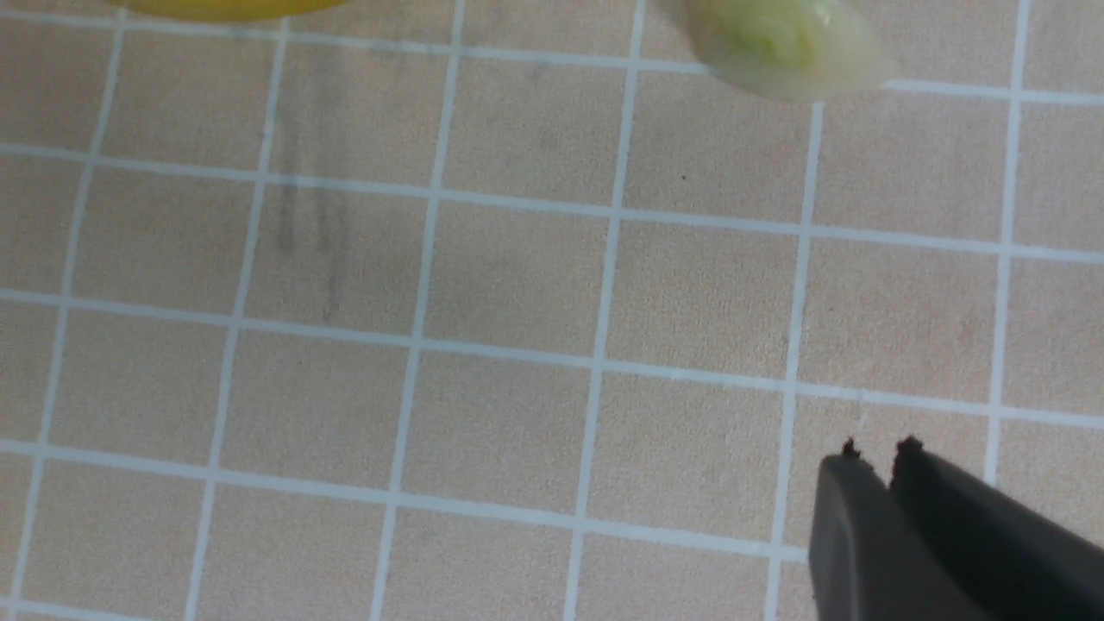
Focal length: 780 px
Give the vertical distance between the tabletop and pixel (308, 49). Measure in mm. 0 mm.
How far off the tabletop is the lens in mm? 198 mm.
